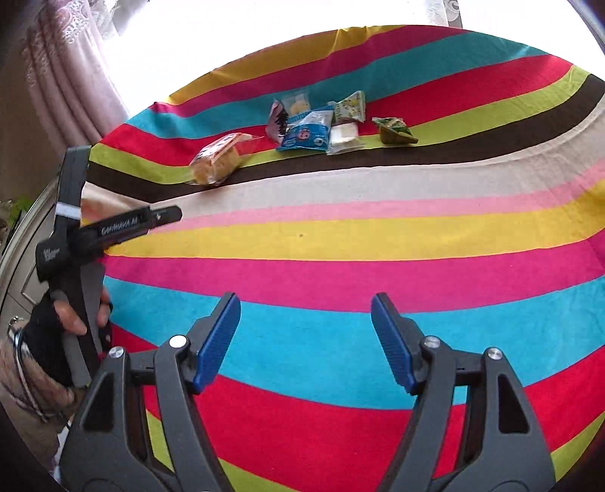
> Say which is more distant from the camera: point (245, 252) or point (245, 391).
point (245, 252)
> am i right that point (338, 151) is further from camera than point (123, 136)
No.
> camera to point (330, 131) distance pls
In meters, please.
0.304
